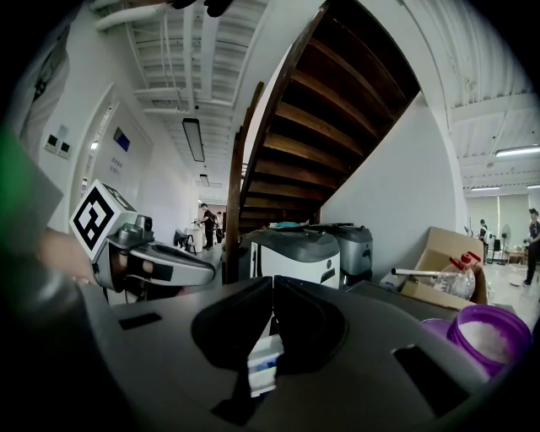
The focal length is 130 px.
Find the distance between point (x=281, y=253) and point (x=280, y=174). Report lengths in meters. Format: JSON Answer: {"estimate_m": 0.920}
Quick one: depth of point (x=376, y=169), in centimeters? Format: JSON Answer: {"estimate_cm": 116.8}
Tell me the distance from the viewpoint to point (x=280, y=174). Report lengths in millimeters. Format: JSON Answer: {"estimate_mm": 1286}
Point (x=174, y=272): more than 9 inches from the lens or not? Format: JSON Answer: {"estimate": false}
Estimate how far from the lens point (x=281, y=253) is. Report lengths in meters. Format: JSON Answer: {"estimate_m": 0.594}
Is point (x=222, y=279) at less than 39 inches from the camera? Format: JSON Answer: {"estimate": false}
